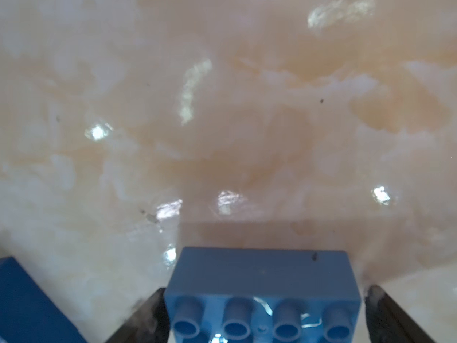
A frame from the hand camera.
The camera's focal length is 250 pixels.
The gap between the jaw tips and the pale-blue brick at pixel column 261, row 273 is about 1.9 centimetres.
